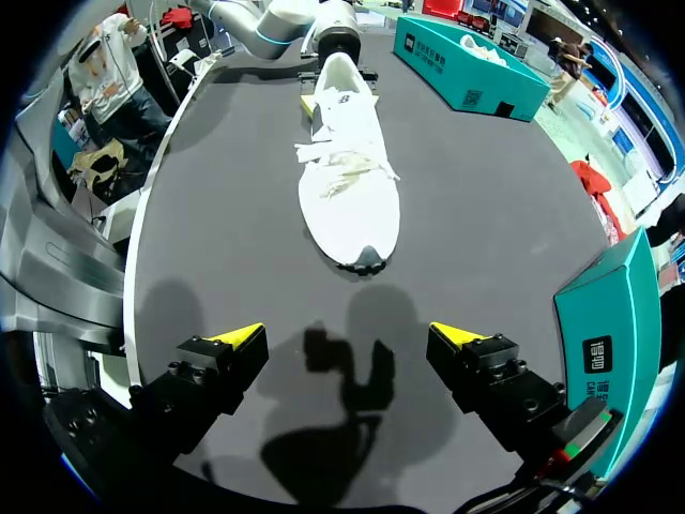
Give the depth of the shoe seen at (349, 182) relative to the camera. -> Close to 20.4 cm.
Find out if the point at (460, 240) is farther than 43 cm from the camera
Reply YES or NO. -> NO
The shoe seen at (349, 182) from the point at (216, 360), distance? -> I get 18.0 cm.
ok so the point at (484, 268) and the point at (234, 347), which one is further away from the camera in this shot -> That's the point at (484, 268).
